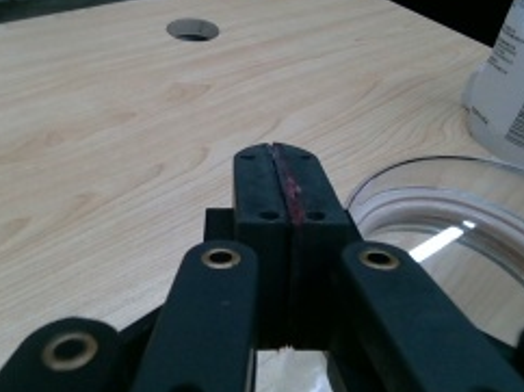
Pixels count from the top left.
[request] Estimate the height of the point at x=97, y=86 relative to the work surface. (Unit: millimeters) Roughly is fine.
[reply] Roughly 0 millimeters.
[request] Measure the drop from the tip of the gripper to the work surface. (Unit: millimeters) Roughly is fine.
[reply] Roughly 118 millimeters.
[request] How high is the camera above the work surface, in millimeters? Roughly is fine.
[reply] Roughly 196 millimeters.
